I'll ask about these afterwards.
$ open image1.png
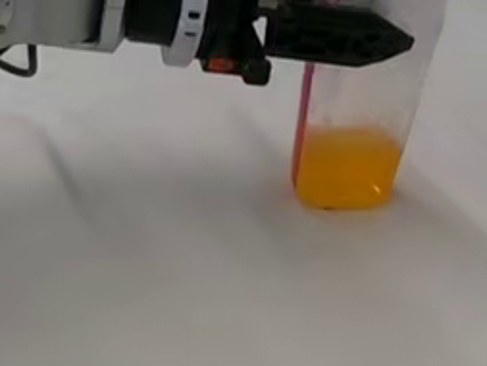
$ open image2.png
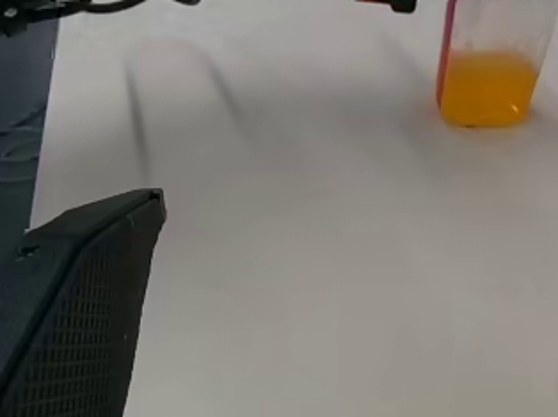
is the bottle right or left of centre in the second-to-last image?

Right.

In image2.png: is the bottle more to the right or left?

Right.

